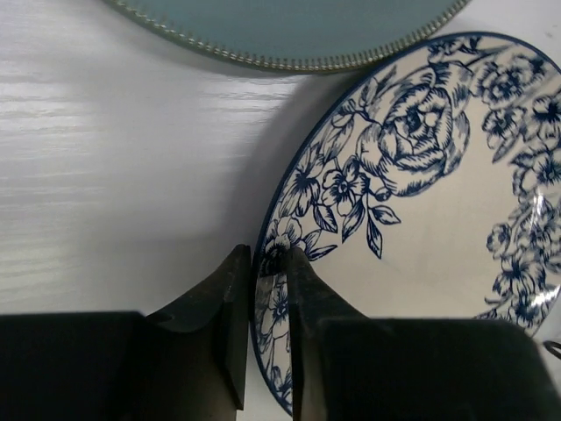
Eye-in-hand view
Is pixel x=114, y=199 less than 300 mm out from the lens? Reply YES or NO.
YES
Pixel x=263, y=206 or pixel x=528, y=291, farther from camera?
pixel x=528, y=291
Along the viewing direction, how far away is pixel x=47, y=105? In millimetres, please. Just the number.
108
